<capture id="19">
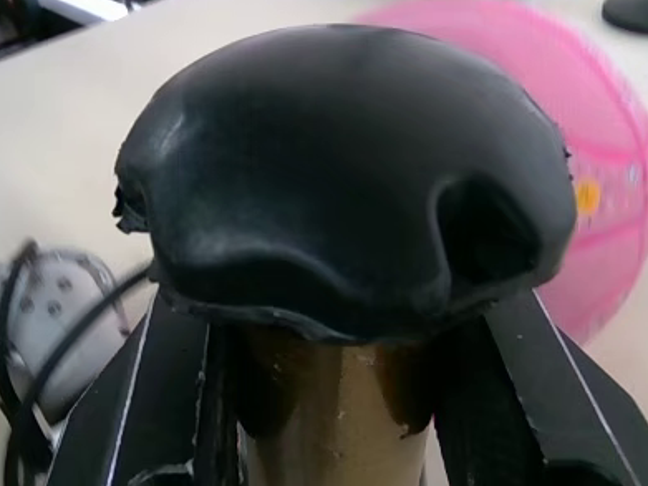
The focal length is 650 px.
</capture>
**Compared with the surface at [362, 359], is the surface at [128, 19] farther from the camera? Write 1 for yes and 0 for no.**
1

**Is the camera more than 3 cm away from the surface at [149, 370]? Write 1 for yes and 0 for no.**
1

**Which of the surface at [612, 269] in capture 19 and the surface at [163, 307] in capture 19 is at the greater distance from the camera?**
the surface at [612, 269] in capture 19

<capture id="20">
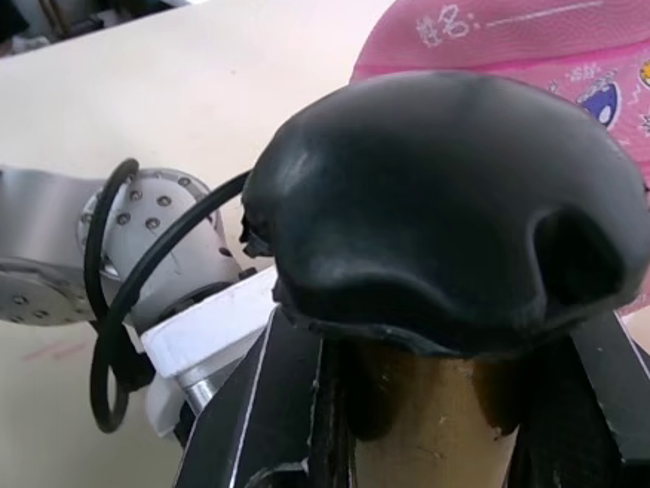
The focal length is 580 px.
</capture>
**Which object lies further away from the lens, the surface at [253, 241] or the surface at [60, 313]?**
the surface at [60, 313]

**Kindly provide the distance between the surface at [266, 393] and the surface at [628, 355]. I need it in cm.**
4 cm

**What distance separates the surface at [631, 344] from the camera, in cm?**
7 cm

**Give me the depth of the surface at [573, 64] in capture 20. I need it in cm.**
19 cm

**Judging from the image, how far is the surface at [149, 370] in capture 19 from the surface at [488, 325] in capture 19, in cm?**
4 cm

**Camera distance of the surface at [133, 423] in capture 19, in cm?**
6 cm

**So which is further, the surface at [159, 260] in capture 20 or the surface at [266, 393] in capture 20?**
the surface at [159, 260] in capture 20

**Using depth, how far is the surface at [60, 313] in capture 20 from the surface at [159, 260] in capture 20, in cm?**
7 cm

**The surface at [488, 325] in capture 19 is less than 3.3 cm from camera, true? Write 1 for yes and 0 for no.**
0

